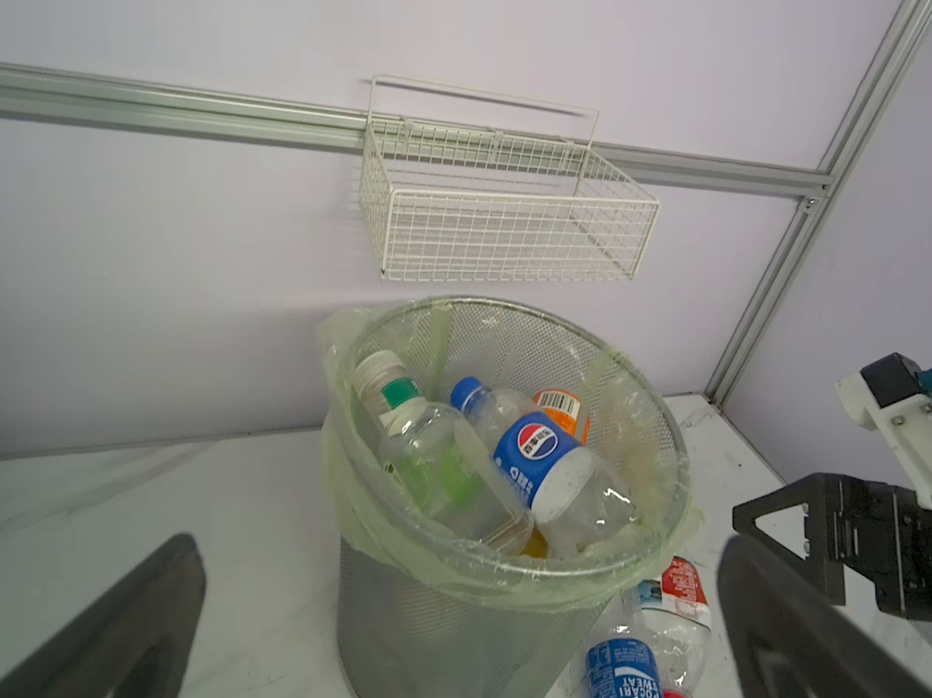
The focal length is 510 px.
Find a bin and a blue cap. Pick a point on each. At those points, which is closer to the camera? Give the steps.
Bin: at (466, 624), depth ≈ 33.0 cm
Blue cap: at (471, 384), depth ≈ 40.9 cm
Comparison: 33.0 < 40.9
Closer: bin
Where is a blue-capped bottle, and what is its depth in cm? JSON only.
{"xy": [566, 482], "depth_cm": 32.9}
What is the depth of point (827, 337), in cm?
79.4
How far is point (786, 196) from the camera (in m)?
0.784
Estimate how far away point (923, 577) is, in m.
0.291
